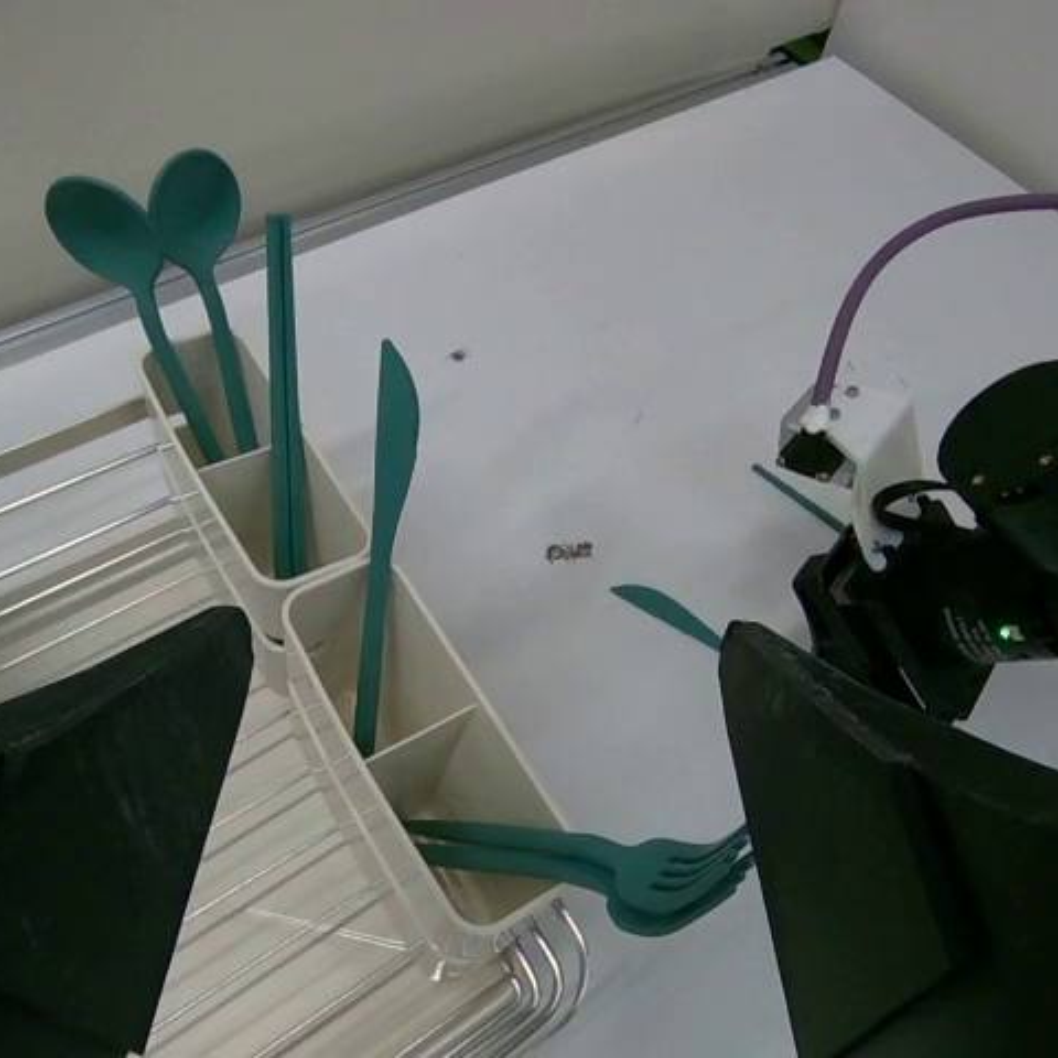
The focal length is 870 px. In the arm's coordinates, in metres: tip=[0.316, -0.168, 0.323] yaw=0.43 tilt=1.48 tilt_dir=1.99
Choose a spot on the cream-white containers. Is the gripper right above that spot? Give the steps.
Cream-white containers: pixel (340, 640)
Going straight down, the gripper lands at: (462, 863)
Offset right in the image: about -0.050 m
Offset up in the image: about 0.079 m
Image right, in the arm's axes = (cos(yaw), sin(yaw)) = (cos(0.43), sin(0.43)) = (0.909, 0.417)
Image up, in the arm's axes = (-sin(yaw), cos(yaw)) = (-0.417, 0.909)
Move = offset right * image right + offset up * image up = -0.050 * (0.909, 0.417) + 0.079 * (-0.417, 0.909) = (-0.078, 0.051) m
New position = tip + move = (0.316, -0.168) + (-0.078, 0.051) = (0.238, -0.117) m
Distance to move = sqrt((-0.078)^2 + 0.051^2) = 0.093 m
Lined up (within 0.02 m)? 0.093 >= 0.02, so no
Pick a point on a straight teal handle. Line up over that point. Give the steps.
Straight teal handle: pixel (283, 375)
Going straight down, the gripper lands at: (462, 863)
Offset right in the image: about -0.075 m
Offset up in the image: about 0.159 m
Image right, in the arm's axes = (cos(yaw), sin(yaw)) = (cos(0.43), sin(0.43)) = (0.909, 0.417)
Image up, in the arm's axes = (-sin(yaw), cos(yaw)) = (-0.417, 0.909)
Move = offset right * image right + offset up * image up = -0.075 * (0.909, 0.417) + 0.159 * (-0.417, 0.909) = (-0.134, 0.113) m
New position = tip + move = (0.316, -0.168) + (-0.134, 0.113) = (0.182, -0.055) m
Distance to move = sqrt((-0.134)^2 + 0.113^2) = 0.175 m
Lined up before the move (within 0.02 m)? 0.175 >= 0.02, so no
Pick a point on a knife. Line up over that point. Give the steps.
Knife: pixel (391, 530)
Going straight down, the gripper lands at: (462, 863)
Offset right in the image: about -0.030 m
Offset up in the image: about 0.098 m
Image right, in the arm's axes = (cos(yaw), sin(yaw)) = (cos(0.43), sin(0.43)) = (0.909, 0.417)
Image up, in the arm's axes = (-sin(yaw), cos(yaw)) = (-0.417, 0.909)
Move = offset right * image right + offset up * image up = -0.030 * (0.909, 0.417) + 0.098 * (-0.417, 0.909) = (-0.068, 0.077) m
New position = tip + move = (0.316, -0.168) + (-0.068, 0.077) = (0.248, -0.091) m
Distance to move = sqrt((-0.068)^2 + 0.077^2) = 0.103 m
Lined up before the move (within 0.02 m)? 0.103 >= 0.02, so no
